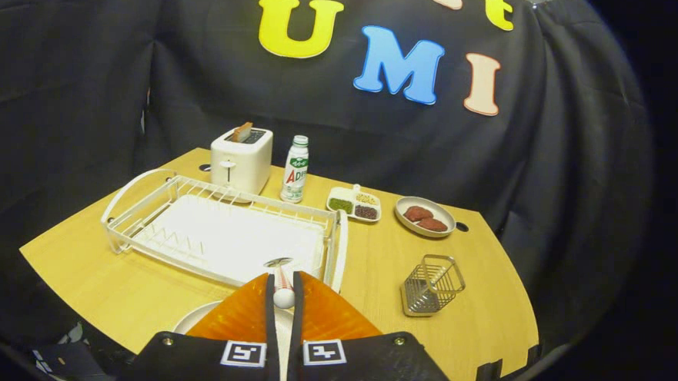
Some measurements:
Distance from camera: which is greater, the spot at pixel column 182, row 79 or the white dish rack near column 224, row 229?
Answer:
The spot at pixel column 182, row 79
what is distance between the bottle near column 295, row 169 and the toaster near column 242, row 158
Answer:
5.3 in
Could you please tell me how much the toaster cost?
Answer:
Sorry, the photo can't show that.
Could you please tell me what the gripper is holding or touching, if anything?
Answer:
It seems to be holding a shiny metal utensil that looks like a spoon, between its orange fingers.
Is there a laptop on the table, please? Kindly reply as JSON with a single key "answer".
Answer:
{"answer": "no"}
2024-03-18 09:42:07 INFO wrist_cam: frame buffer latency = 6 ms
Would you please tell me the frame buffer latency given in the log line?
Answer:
6 ms
